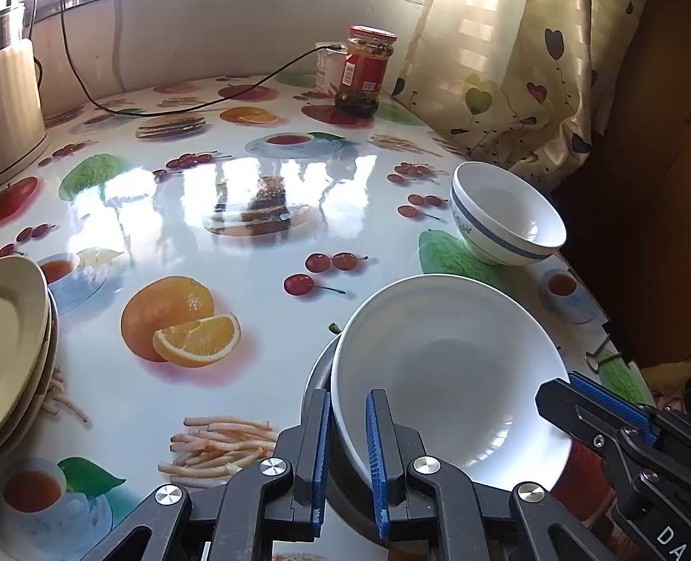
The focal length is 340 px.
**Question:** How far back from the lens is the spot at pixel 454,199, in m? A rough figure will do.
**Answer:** Depth: 0.26 meters.

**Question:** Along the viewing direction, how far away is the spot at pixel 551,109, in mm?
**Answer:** Maybe 553 millimeters.

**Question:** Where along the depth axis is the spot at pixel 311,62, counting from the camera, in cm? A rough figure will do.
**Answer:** It's 57 centimeters away.

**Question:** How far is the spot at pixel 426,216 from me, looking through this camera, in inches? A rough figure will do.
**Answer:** That's 12 inches.

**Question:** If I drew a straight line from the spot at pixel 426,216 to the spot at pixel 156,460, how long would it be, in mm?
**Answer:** It comes to 294 millimeters.

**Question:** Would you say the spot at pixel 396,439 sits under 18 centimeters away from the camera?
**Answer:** yes

